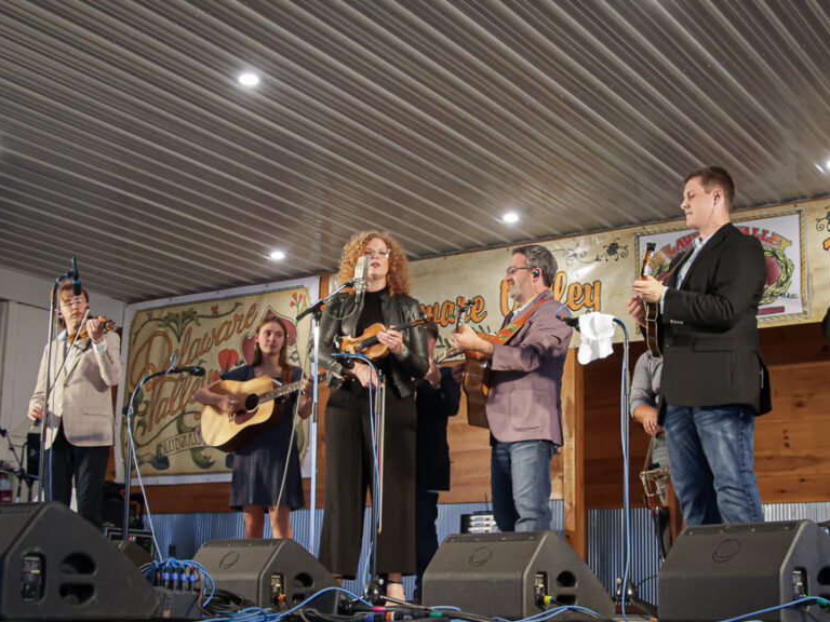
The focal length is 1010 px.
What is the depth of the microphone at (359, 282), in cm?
477.3
